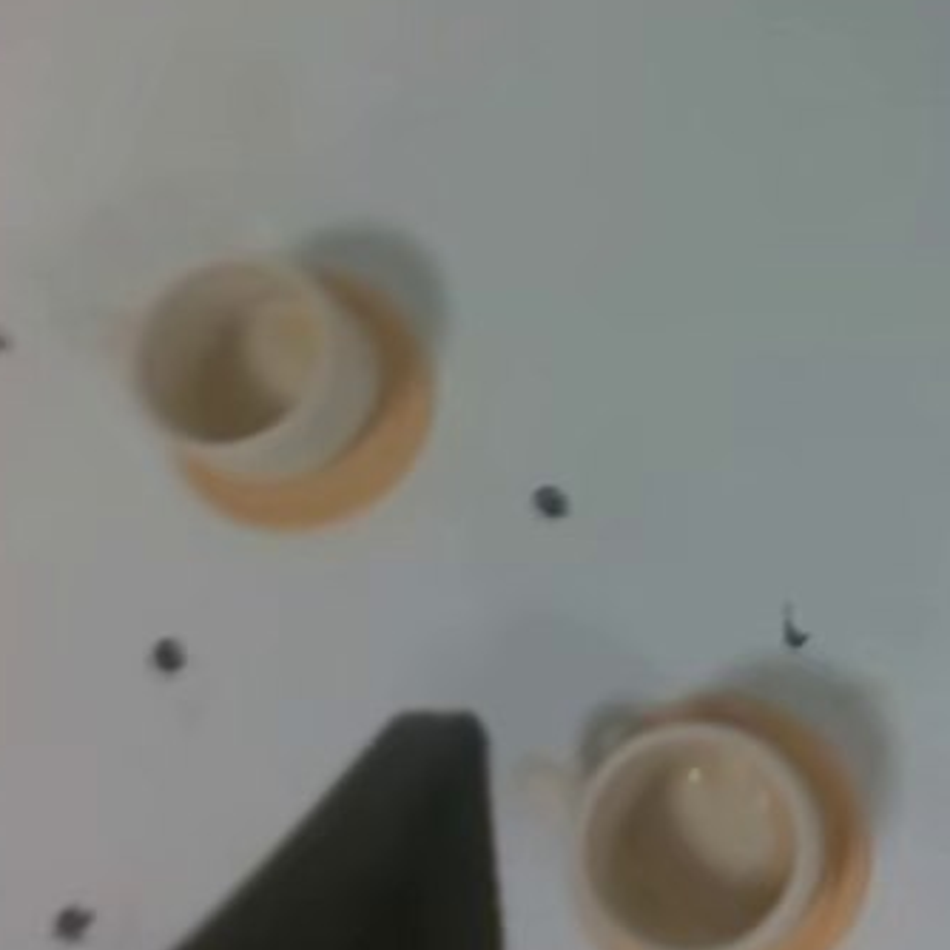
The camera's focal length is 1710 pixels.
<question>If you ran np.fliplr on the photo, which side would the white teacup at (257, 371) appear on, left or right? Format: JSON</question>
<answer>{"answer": "right"}</answer>
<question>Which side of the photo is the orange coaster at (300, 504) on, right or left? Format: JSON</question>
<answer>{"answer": "left"}</answer>
